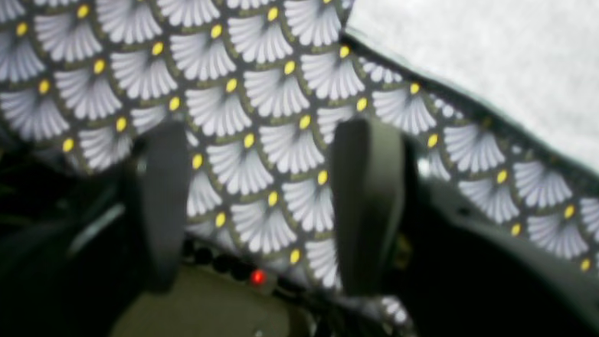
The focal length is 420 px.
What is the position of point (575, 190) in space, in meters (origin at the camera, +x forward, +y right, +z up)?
(0.213, 0.133, -0.011)

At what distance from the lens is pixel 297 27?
200mm

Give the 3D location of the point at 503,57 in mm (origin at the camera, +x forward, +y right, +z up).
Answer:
(209, 98, 54)

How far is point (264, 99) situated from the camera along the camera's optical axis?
0.646 ft

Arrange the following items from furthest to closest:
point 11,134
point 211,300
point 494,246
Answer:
point 211,300
point 11,134
point 494,246

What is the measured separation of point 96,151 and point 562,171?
0.730ft

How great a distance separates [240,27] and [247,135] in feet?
0.168

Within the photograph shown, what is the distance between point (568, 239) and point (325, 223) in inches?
4.69

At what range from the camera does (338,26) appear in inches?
7.98

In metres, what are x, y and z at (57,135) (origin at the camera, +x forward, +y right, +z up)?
(0.182, -0.111, 0.015)

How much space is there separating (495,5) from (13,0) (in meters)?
0.229

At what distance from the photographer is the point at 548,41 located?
213 mm

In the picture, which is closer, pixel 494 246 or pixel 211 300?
pixel 494 246

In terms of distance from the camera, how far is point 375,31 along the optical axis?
20.1 centimetres

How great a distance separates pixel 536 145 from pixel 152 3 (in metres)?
0.196

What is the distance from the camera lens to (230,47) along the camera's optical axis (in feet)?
0.642

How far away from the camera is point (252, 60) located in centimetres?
19.7

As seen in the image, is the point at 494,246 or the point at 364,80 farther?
the point at 364,80

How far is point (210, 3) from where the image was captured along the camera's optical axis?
0.195 metres

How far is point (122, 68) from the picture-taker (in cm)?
18.8

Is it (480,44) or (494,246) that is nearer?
(494,246)

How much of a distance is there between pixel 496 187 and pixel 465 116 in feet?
0.121

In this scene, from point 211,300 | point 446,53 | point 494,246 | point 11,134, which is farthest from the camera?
point 211,300
